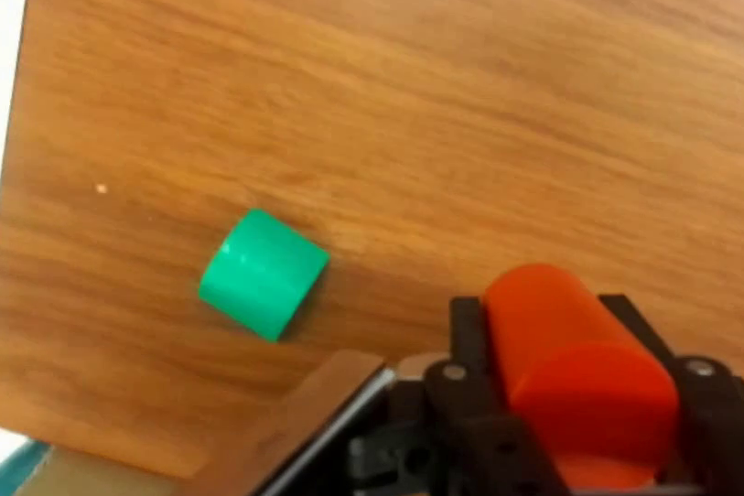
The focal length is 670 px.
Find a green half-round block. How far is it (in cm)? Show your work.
Location: (264, 267)
Edge pixels: (233, 318), (290, 229)
Size in pixels = √((290 − 233)² + (318 − 229)²) = 106 px
Real size ≈ 3.4 cm
Distance from the camera = focal length × real size / size in pixels = 670 × 3.4 / 106 = 21.5 cm
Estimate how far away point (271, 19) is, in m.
0.216
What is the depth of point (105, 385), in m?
0.245
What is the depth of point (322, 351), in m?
0.239
